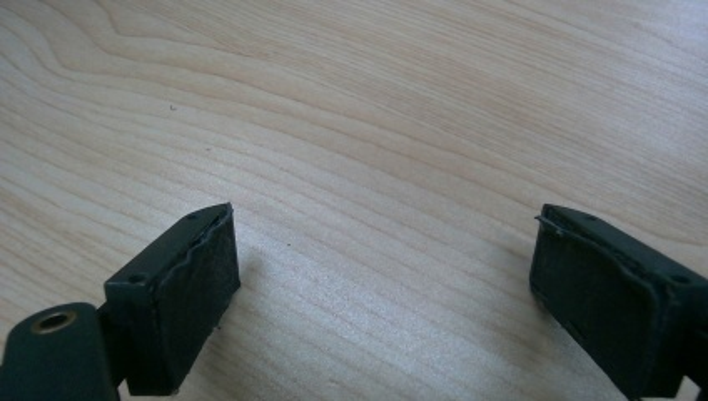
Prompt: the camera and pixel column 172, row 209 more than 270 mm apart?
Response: no

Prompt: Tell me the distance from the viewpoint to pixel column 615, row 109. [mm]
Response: 139 mm

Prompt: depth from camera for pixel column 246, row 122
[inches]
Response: 5.4 in

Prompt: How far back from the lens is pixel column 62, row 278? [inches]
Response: 4.3 in

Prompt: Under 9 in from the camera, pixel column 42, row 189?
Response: yes

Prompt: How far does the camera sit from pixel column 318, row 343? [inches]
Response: 4.0 in

